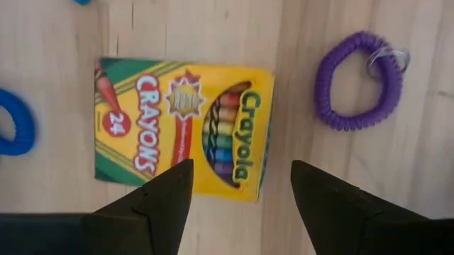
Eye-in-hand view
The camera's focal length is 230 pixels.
[request] In the photo, does the purple coil seen at (358, 81) appear to the left of the hand? (yes/no)
[reply] No
[request] How far forward must the end effector still travel before its fingertips draw level with the purple coil seen at (358, 81)? Reply in plain English.
[reply] Moving straight along its axis, the tool tip reaches the level of the purple coil seen at (358, 81) after 1.5 inches.
